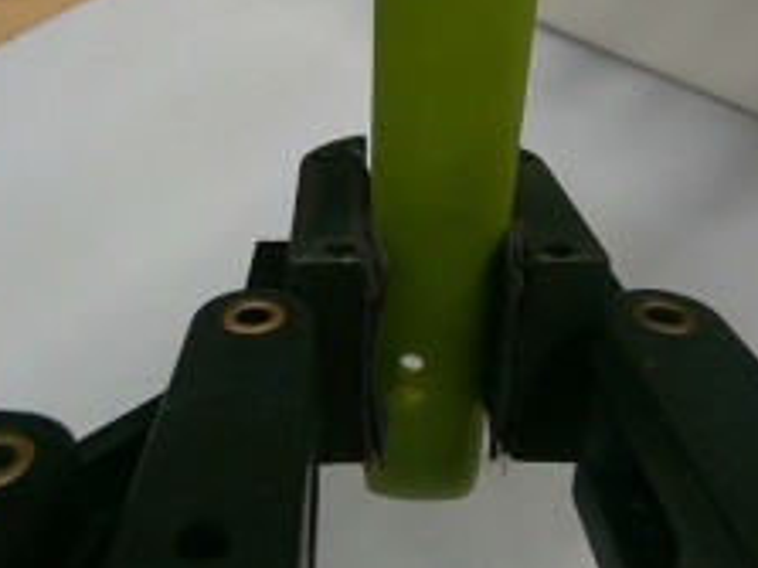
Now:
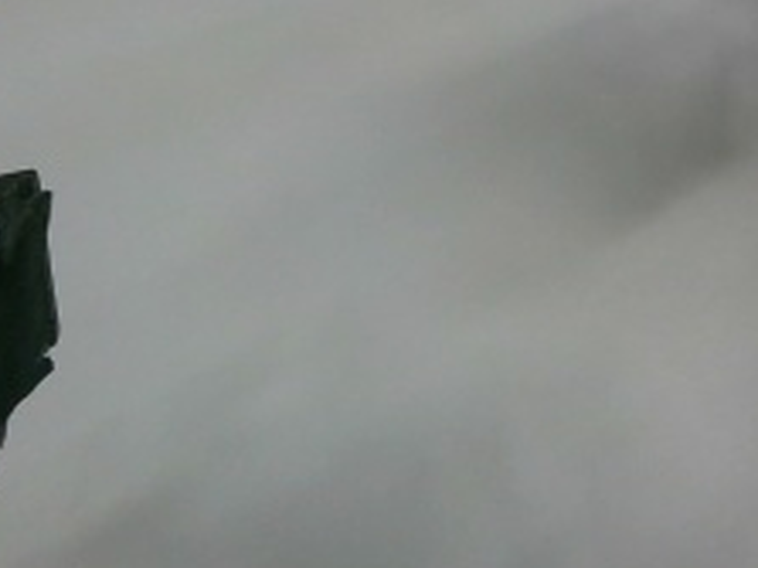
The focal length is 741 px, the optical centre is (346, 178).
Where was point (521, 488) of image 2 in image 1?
out of view
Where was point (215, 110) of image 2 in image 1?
out of view
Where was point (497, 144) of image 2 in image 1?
hidden
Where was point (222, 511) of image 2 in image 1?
out of view
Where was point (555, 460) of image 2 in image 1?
out of view
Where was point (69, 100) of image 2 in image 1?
out of view
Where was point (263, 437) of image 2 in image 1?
out of view
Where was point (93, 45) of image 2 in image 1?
out of view
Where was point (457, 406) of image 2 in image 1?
out of view
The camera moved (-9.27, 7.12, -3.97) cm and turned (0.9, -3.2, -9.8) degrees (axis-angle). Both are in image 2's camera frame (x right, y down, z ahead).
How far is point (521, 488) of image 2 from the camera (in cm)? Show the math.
Same point in image 1: out of view, so can't triangulate
Depth by eye ≈ 18.9 cm
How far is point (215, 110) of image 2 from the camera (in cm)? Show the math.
Same point in image 1: out of view, so can't triangulate
Depth by eye ≈ 30.2 cm
